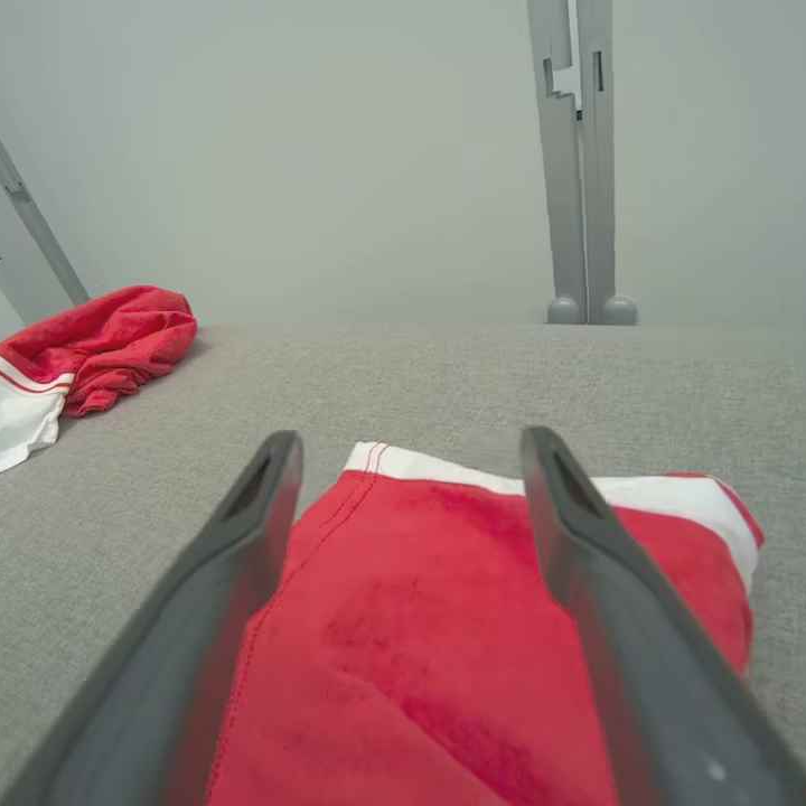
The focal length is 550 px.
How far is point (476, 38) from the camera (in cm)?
56.8
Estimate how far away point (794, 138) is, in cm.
49.4
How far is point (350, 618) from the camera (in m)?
0.168
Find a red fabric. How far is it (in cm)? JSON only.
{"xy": [114, 339], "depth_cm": 49.1}
